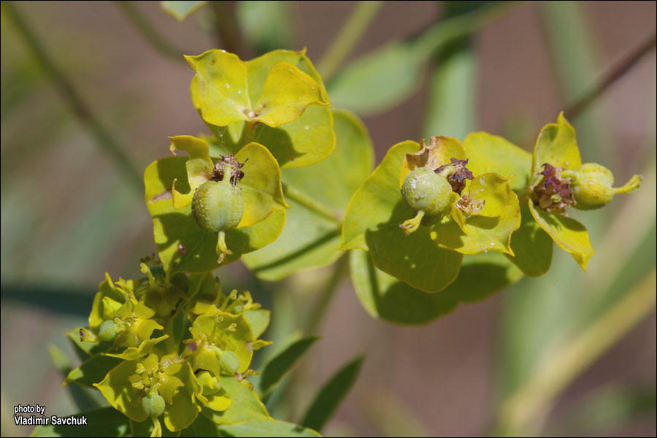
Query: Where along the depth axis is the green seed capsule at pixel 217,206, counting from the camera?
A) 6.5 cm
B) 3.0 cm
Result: A
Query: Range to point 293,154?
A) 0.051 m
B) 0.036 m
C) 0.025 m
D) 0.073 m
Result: D
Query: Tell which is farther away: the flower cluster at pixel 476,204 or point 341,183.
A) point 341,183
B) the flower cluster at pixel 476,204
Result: A
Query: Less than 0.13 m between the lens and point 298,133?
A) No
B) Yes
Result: B
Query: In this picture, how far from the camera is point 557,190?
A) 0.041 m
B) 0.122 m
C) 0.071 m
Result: C
